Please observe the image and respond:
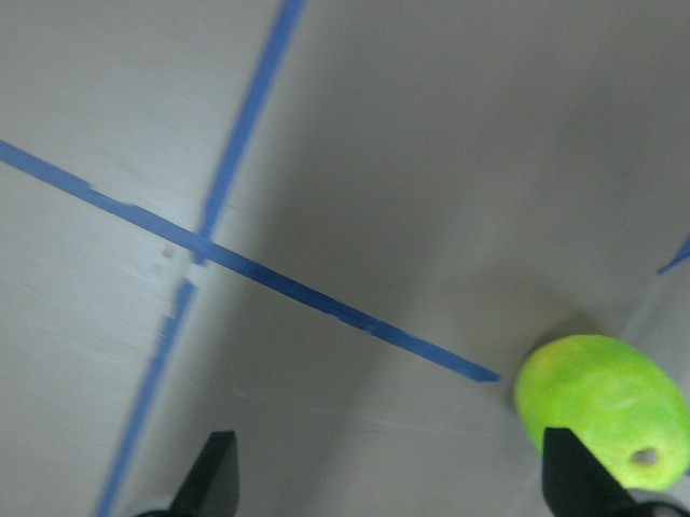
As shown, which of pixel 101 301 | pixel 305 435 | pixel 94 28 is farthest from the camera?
pixel 305 435

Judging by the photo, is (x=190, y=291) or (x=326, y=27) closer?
(x=326, y=27)

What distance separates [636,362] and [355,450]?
16.7 cm

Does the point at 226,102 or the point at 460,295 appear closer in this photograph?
the point at 226,102

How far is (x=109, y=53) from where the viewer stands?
253mm

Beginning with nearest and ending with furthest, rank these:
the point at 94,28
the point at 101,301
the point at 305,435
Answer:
the point at 94,28, the point at 101,301, the point at 305,435

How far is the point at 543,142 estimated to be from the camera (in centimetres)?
26.6

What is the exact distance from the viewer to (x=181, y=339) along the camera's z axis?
29.2cm

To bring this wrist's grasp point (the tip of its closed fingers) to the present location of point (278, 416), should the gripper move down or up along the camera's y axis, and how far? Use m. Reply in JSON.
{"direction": "down", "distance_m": 0.038}

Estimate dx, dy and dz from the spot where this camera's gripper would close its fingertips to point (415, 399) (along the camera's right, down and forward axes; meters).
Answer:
(0.029, 0.026, 0.142)

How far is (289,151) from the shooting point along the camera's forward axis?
266 mm

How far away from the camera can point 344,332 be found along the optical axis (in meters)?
0.291

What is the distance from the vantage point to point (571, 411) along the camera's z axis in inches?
9.73

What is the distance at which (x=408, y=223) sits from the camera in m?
0.276

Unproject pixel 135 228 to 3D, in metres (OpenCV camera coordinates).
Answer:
(-0.117, -0.017, 0.275)

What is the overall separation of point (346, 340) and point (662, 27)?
0.768ft

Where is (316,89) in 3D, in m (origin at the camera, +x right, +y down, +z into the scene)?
(-0.016, -0.088, 0.258)

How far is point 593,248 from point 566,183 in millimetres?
41

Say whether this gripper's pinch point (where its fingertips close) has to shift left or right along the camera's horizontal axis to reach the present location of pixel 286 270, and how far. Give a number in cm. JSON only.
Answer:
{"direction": "left", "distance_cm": 4.7}

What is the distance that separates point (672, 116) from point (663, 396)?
0.475ft

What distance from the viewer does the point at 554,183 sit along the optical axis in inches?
10.68

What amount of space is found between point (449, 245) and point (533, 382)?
88 mm

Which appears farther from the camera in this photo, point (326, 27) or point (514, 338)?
point (514, 338)

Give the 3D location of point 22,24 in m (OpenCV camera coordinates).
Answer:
(-0.163, -0.118, 0.249)

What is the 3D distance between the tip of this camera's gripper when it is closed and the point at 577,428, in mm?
133

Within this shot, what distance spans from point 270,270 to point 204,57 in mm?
116

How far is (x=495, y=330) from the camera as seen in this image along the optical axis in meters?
0.292
